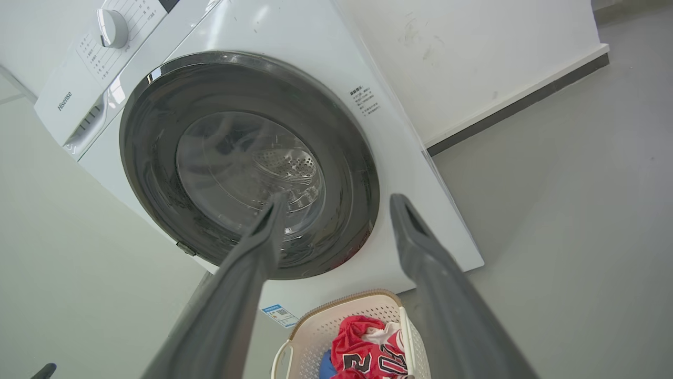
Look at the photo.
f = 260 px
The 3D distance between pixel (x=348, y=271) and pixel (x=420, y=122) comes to 67cm.
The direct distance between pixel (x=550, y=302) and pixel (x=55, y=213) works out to 163cm.
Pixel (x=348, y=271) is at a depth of 63cm.
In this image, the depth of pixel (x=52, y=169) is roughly 103cm.
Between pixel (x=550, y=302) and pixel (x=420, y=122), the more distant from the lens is pixel (x=420, y=122).
